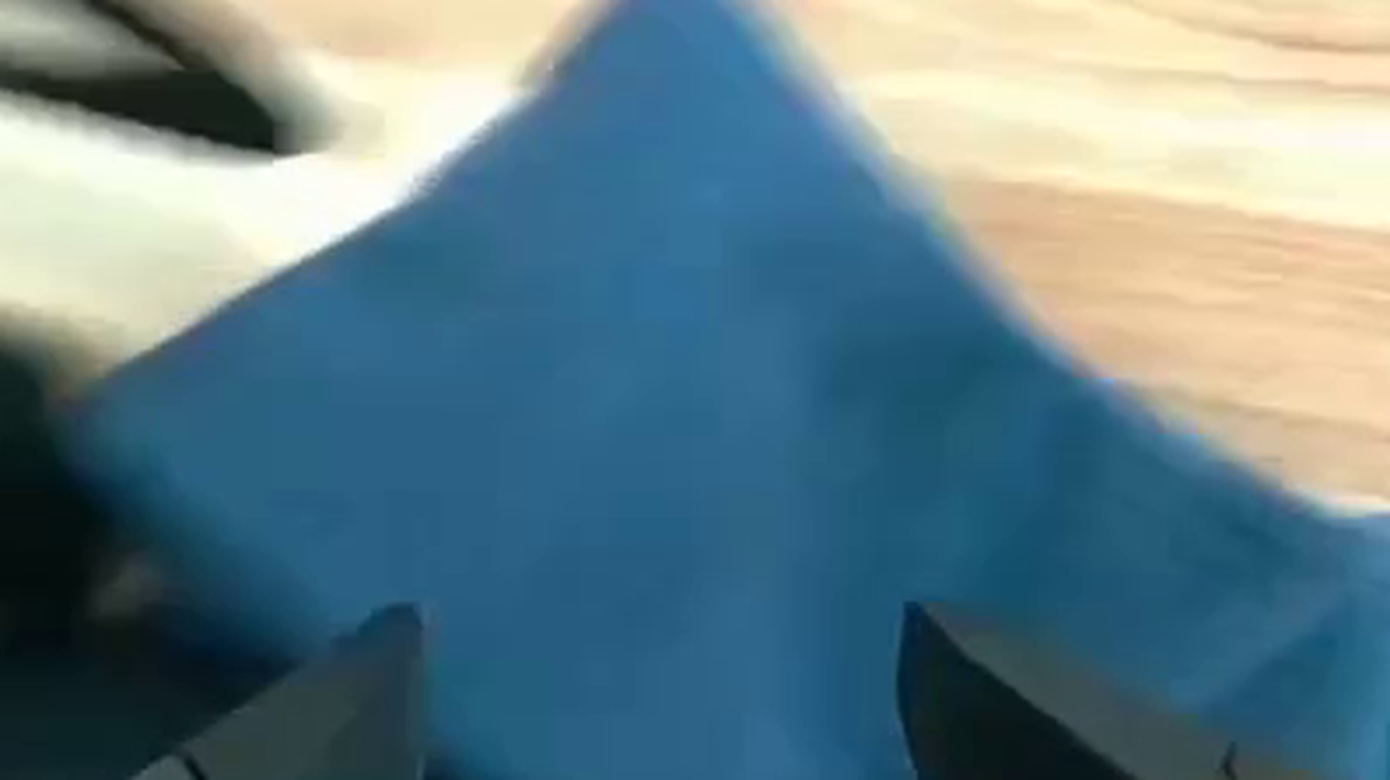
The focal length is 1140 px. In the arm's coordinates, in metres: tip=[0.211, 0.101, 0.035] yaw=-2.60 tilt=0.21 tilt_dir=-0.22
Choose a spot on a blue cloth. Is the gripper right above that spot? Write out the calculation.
Blue cloth: pixel (765, 417)
Where the gripper would land: (699, 509)
Offset right in the image ≈ 0.009 m
Offset up in the image ≈ 0.013 m
Image right, in the arm's axes = (cos(yaw), sin(yaw)) = (cos(-2.60), sin(-2.60)) = (-0.857, -0.516)
Image up, in the arm's axes = (-sin(yaw), cos(yaw)) = (0.516, -0.857)
Move = offset right * image right + offset up * image up = 0.009 * (-0.857, -0.516) + 0.013 * (0.516, -0.857) = (-0.001, -0.016) m
New position = tip + move = (0.211, 0.101) + (-0.001, -0.016) = (0.210, 0.085) m
Distance to move = sqrt((-0.001)^2 + (-0.016)^2) = 0.016 m
Lined up (within 0.02 m)? 0.016 < 0.02, so yes
